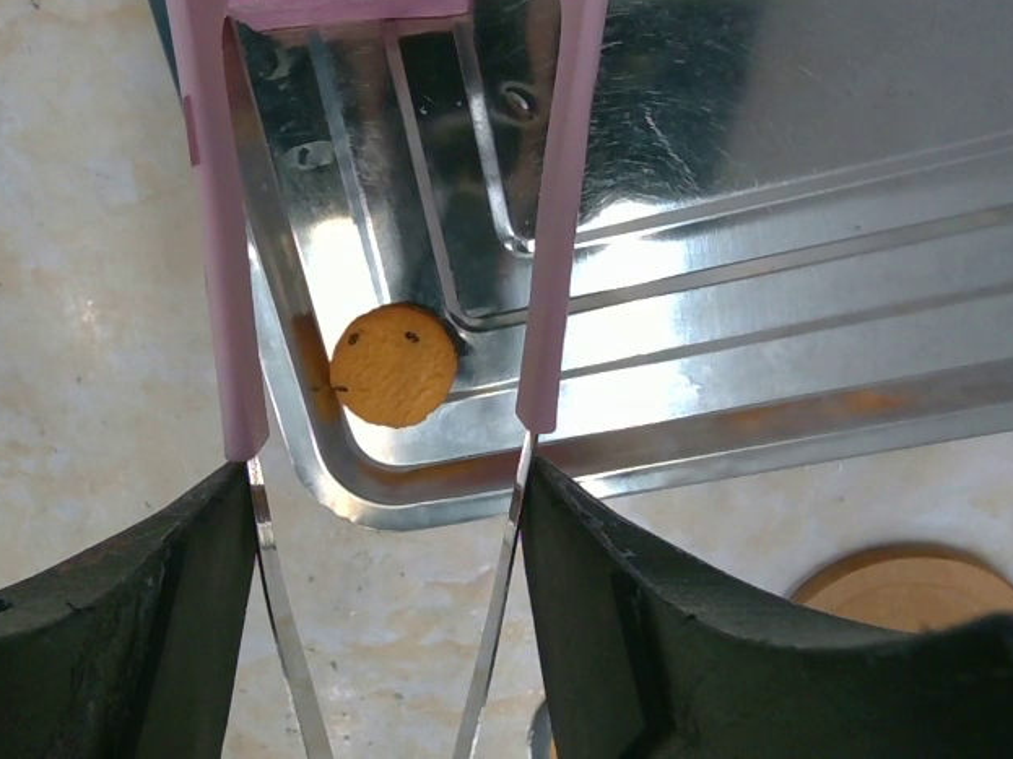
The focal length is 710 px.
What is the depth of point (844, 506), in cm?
24.1
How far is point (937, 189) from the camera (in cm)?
20.8
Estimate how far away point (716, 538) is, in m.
0.250
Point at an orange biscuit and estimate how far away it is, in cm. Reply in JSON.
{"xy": [395, 361], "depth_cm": 23.5}
